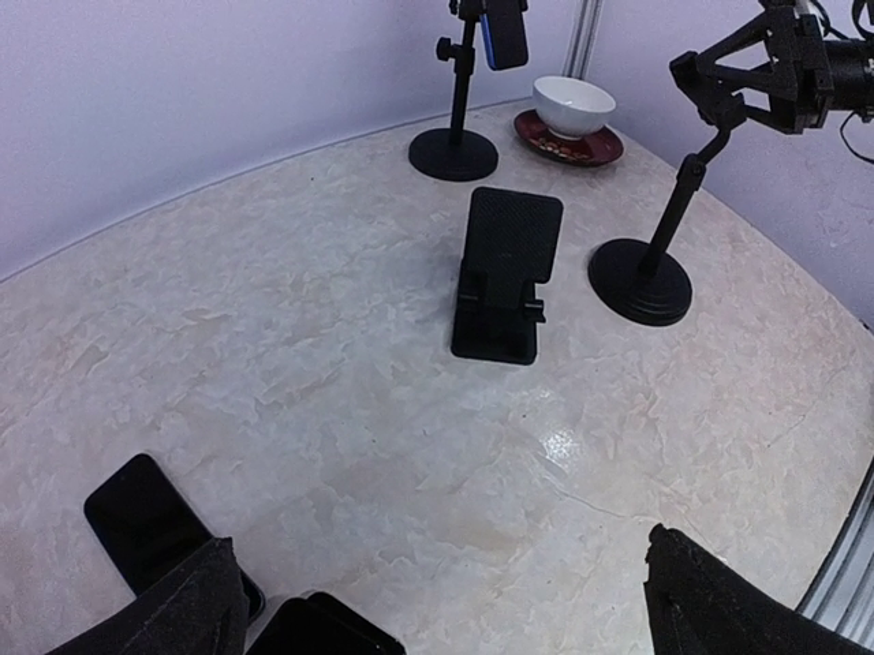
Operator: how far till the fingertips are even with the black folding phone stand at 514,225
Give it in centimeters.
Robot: 28.2 cm.
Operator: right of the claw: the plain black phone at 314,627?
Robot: No.
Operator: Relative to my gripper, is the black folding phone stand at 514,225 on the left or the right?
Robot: Right.
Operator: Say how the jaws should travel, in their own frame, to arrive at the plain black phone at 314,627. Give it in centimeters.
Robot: 7.3 cm left, 17.4 cm down, 7.5 cm forward.
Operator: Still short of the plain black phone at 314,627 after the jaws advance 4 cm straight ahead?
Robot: Yes.
